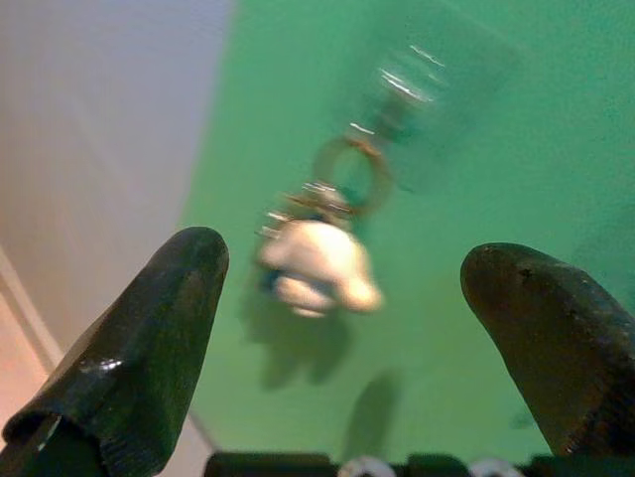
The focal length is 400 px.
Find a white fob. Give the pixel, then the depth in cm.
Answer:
(316, 265), 11.7 cm

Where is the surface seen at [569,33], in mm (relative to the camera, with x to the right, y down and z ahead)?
(65, -50, 95)

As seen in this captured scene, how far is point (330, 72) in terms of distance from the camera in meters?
0.130

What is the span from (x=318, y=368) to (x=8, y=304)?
83.2 centimetres

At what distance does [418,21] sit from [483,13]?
0.058 ft

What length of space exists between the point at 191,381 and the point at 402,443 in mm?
120

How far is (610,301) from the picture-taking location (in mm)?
69

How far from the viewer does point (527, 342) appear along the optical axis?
7.7 centimetres

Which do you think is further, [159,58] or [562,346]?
[159,58]

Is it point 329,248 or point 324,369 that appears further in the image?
point 324,369

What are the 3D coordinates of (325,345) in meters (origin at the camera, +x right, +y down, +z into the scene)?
(0.007, 0.049, 0.173)

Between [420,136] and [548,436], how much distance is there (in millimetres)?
84

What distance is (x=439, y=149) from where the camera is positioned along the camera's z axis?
0.390 ft

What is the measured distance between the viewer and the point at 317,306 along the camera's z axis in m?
0.123

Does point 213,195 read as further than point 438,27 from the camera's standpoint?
Yes

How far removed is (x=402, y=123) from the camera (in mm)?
122

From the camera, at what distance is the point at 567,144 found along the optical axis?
0.102 meters

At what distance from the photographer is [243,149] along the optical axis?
16.7 cm
